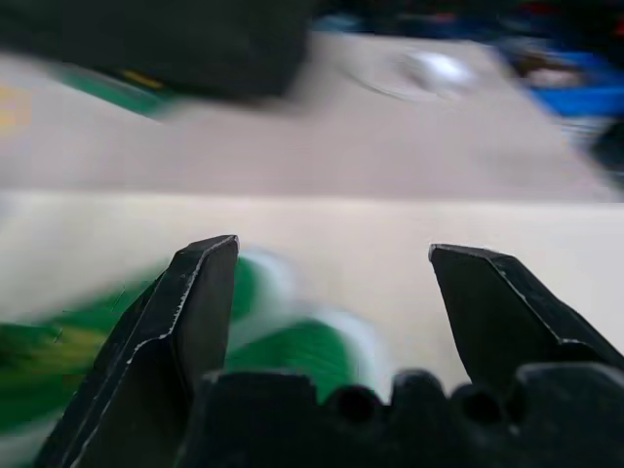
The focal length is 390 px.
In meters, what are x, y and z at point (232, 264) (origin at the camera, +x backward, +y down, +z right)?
(-0.098, 0.008, -0.019)

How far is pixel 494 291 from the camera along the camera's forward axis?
0.07 m

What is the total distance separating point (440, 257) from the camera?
0.10m

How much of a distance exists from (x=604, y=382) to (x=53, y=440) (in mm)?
73

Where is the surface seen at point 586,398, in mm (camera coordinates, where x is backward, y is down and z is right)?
(-49, 21, 36)

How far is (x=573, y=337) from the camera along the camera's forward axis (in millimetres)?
60

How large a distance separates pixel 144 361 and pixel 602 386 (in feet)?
0.21

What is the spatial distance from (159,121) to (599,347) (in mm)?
341

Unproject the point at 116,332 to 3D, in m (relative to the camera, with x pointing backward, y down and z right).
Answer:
(-0.062, 0.016, -0.031)

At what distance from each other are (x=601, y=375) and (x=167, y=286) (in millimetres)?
68

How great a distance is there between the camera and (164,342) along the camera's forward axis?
0.06 meters

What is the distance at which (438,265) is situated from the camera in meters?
0.10

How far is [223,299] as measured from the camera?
0.09 meters

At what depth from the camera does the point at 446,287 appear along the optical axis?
0.324ft

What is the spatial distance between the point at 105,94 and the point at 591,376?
1.326ft

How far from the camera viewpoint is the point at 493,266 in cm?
7.5

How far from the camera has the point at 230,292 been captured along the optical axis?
9.4 centimetres
